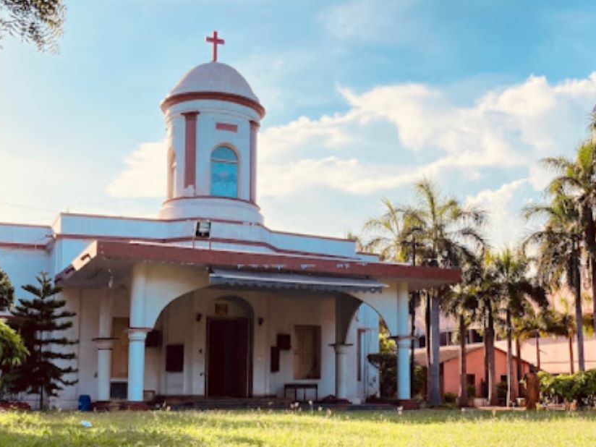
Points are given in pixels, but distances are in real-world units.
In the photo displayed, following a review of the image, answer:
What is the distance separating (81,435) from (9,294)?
916cm

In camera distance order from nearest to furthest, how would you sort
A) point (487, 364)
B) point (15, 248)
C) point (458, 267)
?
point (15, 248) → point (458, 267) → point (487, 364)

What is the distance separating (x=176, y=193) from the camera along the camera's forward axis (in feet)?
81.2

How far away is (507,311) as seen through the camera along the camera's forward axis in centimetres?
3453

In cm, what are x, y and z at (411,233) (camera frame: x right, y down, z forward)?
(393, 34, 3003)

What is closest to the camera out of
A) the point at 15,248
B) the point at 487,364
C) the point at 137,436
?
the point at 137,436

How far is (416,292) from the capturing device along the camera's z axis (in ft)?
104

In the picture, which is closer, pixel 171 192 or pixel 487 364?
pixel 171 192

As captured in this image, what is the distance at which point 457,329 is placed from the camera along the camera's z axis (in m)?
43.3

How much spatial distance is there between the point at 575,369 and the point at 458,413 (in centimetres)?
3063

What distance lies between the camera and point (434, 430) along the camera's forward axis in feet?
43.5

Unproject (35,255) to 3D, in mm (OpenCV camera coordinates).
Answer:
(-7223, 887, 24117)

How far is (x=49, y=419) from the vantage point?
47.0ft

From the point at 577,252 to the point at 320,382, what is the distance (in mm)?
11273

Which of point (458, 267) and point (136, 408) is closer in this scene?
point (136, 408)

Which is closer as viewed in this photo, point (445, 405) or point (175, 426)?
point (175, 426)

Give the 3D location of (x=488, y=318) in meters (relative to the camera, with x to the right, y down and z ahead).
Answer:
(7.50, 3.75, 34.26)

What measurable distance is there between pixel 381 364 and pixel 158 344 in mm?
8543

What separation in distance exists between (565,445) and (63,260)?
1545 centimetres

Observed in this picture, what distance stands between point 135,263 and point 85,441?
9325 millimetres

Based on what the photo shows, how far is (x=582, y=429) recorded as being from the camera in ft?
43.2

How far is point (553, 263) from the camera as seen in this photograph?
31005 mm

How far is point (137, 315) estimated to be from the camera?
18776 millimetres
